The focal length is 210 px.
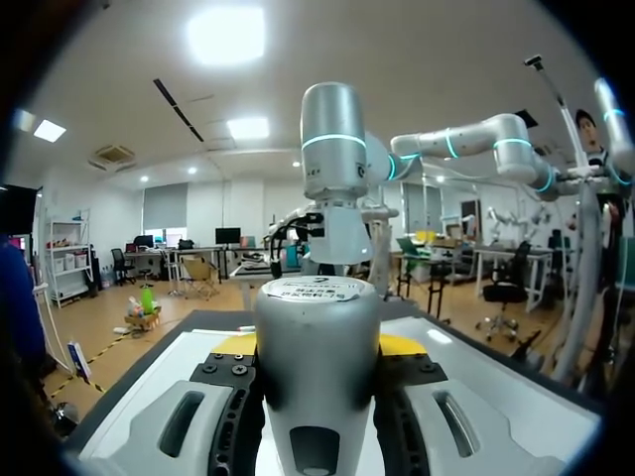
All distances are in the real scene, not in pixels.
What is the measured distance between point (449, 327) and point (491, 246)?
3.140 metres

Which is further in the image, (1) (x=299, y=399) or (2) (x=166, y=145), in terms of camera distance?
(2) (x=166, y=145)

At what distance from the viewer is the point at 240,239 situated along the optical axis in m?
4.596

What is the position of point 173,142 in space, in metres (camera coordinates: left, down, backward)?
(2.487, -1.720, -2.519)

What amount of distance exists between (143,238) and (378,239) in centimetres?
533.5

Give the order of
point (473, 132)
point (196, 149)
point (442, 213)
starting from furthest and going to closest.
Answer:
point (442, 213), point (196, 149), point (473, 132)

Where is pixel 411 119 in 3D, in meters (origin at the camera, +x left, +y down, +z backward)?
(-1.295, -1.850, -2.479)

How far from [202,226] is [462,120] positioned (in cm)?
563.7

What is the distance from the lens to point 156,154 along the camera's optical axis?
270.1cm

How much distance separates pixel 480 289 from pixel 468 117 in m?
2.757

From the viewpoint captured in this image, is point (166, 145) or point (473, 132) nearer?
point (473, 132)

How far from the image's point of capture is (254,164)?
4048 mm

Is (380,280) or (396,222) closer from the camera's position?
(380,280)

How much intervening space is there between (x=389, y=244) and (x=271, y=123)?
237.5 cm

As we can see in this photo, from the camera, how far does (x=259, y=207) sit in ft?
15.619

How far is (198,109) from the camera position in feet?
6.287

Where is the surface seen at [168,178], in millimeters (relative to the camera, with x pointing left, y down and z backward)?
(3867, -1669, -4019)

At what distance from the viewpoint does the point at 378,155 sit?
1.191ft

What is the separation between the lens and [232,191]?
15.031 feet

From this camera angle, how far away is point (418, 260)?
2046 mm

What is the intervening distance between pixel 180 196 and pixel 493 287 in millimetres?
6110

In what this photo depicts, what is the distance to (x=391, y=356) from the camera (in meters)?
0.078

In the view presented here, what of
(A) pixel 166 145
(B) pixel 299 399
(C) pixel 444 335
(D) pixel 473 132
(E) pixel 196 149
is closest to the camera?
(B) pixel 299 399
